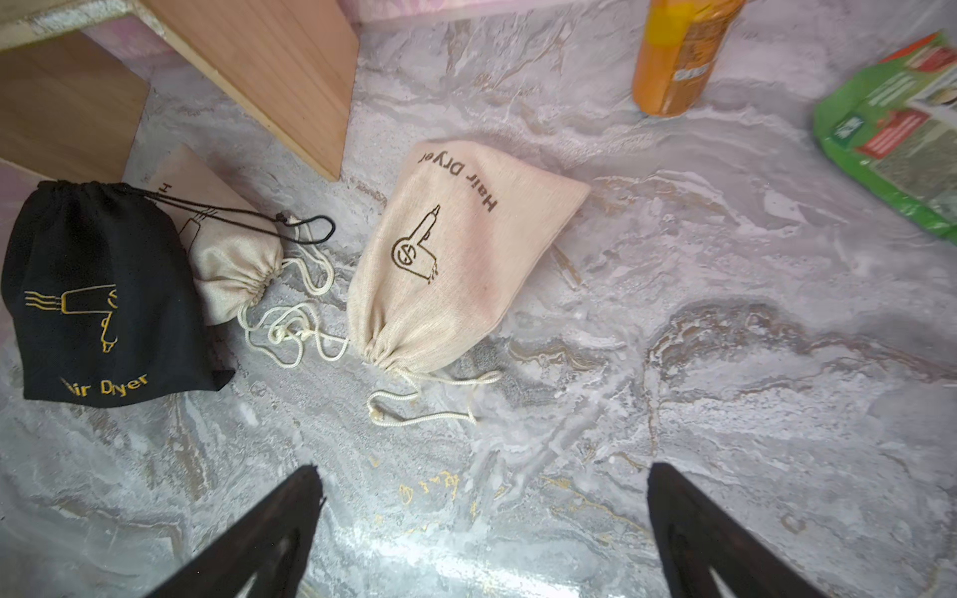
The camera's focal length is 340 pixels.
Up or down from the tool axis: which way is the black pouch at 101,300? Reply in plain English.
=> To aim directly at the black pouch at 101,300, the end effector must shift, in its own frame, down.
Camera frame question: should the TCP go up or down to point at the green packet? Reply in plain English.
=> To face the green packet head-on, the arm should shift in its camera frame up.
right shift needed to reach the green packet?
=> yes
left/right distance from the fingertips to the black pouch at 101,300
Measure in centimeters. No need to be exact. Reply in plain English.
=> I need to move sideways to line up with the black pouch at 101,300, and the move is 37 cm left.
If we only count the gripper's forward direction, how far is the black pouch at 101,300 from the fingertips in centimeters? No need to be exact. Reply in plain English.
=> Ignoring sideways offset, the black pouch at 101,300 is ahead of the fingertips along the tool axis by 22 cm.
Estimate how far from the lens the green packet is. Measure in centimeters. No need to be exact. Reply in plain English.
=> The picture puts the green packet at a depth of 28 cm.
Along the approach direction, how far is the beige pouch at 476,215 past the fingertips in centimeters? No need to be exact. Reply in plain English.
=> Ignoring sideways offset, the beige pouch at 476,215 is ahead of the fingertips along the tool axis by 22 cm.
